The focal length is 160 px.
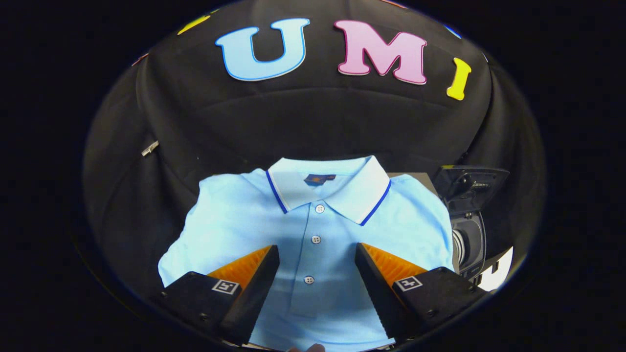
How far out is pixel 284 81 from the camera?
0.446 meters

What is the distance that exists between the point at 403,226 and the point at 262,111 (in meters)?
0.608

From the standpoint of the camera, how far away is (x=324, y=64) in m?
0.402

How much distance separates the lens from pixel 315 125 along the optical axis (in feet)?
1.975

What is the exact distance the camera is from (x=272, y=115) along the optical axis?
550 mm

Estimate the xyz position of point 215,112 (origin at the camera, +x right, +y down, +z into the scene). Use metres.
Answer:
(-0.411, -0.327, 0.497)

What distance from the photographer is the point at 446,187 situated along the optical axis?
0.880 metres

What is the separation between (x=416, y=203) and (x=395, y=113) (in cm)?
56.2

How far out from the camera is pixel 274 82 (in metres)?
0.443

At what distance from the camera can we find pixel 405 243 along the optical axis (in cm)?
14.5

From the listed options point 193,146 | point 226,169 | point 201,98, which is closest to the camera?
point 201,98

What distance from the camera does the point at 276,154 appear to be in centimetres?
70.7

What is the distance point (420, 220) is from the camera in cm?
16.0

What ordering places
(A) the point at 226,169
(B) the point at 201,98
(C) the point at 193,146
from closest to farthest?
(B) the point at 201,98
(C) the point at 193,146
(A) the point at 226,169

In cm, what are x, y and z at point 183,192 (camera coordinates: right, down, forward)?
(-72.7, 6.1, 65.3)

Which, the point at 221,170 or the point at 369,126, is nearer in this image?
the point at 369,126

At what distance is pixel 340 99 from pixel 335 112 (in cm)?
6.7

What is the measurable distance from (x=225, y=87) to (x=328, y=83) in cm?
38.3

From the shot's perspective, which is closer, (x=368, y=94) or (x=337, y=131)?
(x=368, y=94)

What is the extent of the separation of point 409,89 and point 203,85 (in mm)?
811

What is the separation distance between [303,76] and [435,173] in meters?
0.962

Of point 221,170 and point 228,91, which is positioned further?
point 221,170

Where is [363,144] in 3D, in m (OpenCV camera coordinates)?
(0.210, -0.194, 0.681)
